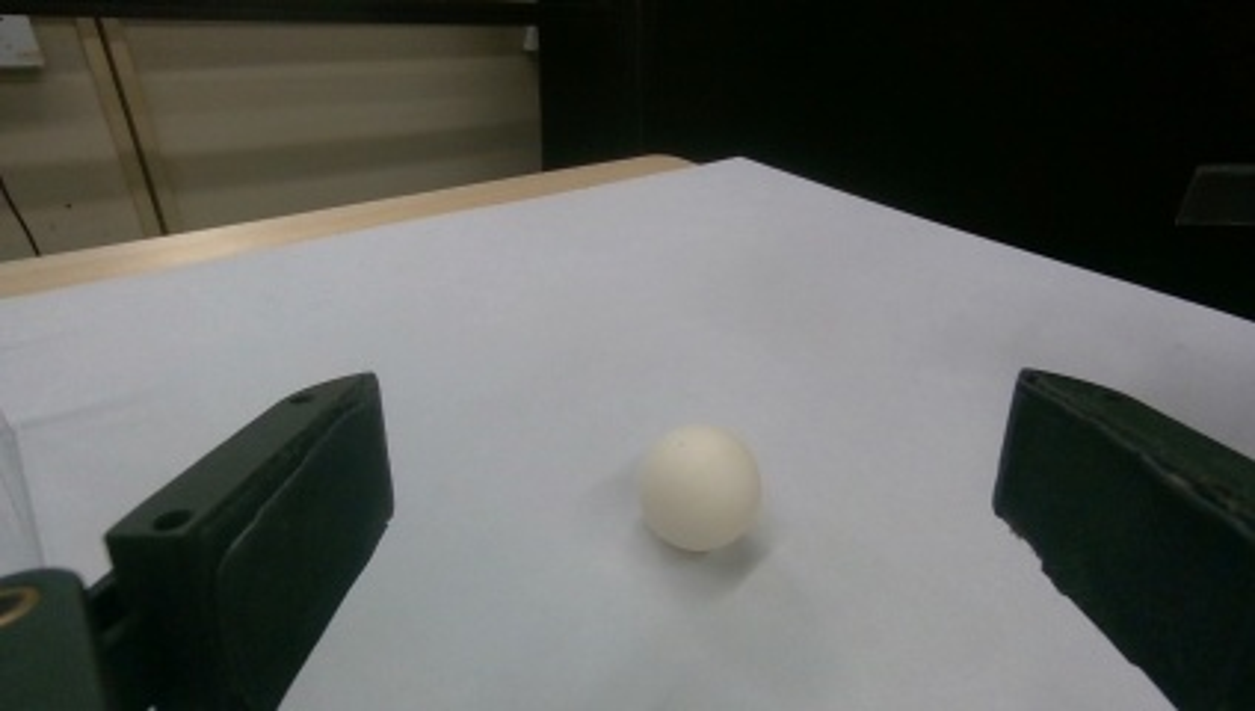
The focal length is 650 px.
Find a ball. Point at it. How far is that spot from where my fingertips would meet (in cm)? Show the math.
Where the fingertips would meet: at (682, 398), depth ≈ 11.4 cm
Ball: at (702, 487), depth ≈ 19.2 cm
Forward = object depth − fingertip depth = 19.2 − 11.4 = 7.8 cm
Right of the fingertips ≈ 1.3 cm
Down from the fingertips ≈ 3.2 cm
Total distance = √(forward² + right² + down²) = √(7.8² + 1.3² + 3.2²) = 8.5 cm
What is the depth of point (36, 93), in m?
1.090
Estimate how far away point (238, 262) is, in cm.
35.3
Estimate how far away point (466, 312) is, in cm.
33.0
